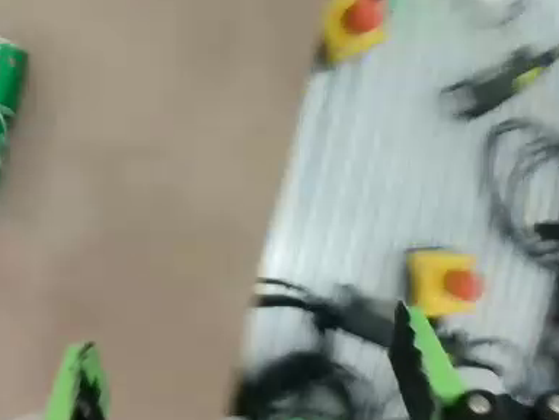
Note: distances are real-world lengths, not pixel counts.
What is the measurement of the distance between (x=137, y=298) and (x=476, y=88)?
1.707ft

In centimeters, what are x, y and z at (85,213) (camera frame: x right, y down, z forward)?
(-16.2, 0.4, 42.0)

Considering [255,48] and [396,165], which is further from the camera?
[396,165]

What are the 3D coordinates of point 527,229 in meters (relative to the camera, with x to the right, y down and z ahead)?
(0.377, 0.032, 0.741)

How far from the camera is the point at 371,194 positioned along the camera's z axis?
25.91 inches

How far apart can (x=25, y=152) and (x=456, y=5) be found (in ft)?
1.968

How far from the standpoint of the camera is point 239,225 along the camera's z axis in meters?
0.465

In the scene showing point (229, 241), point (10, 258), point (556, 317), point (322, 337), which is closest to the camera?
point (10, 258)

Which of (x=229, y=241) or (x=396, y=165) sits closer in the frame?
(x=229, y=241)

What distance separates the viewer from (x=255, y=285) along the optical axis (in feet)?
1.542

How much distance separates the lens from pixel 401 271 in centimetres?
67.2

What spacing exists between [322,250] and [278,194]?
182mm

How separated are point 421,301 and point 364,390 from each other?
129mm

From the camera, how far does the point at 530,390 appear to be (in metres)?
0.746

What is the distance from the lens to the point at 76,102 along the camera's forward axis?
416 mm

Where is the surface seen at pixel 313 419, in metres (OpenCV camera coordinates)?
(0.044, 0.247, 0.592)

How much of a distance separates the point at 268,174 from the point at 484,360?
45.7cm

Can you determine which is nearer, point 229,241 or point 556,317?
point 229,241

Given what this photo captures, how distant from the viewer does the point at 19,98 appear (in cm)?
39.9

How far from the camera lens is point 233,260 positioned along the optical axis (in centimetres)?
46.3

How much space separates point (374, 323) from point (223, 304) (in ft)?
0.756

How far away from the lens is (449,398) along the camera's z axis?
4.48 inches

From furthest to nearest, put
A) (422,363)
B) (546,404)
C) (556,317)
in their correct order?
1. (556,317)
2. (422,363)
3. (546,404)
